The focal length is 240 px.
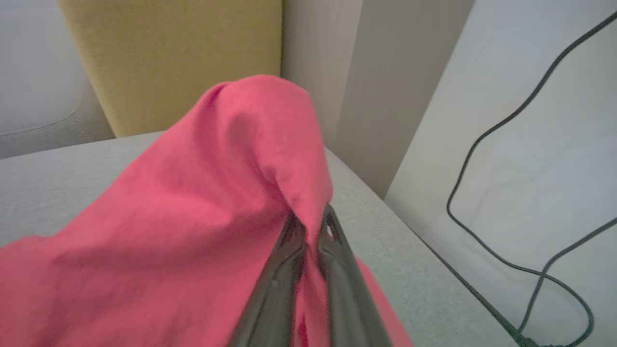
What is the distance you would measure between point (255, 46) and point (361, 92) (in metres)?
0.192

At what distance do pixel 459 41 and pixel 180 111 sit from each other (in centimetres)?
46.0

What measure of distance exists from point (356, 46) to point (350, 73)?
35mm

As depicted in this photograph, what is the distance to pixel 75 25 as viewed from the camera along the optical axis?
0.941 ft

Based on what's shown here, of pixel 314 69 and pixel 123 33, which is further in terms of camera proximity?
pixel 314 69

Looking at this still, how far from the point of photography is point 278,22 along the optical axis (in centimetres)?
39.1

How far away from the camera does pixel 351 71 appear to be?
1.100ft

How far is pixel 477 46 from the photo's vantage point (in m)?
0.343

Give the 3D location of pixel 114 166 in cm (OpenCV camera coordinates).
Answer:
(-20.8, -2.9, 24.9)

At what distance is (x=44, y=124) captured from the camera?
360 millimetres

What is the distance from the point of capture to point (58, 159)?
24.7cm

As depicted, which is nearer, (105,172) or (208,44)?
(105,172)

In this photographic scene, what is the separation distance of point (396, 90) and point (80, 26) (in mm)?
455

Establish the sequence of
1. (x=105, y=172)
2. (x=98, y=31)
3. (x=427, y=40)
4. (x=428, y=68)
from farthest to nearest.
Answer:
(x=428, y=68), (x=427, y=40), (x=98, y=31), (x=105, y=172)

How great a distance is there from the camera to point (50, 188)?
211 mm

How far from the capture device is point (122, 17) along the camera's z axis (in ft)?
0.935

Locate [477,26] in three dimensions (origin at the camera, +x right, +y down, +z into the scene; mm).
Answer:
(248, -244, 334)
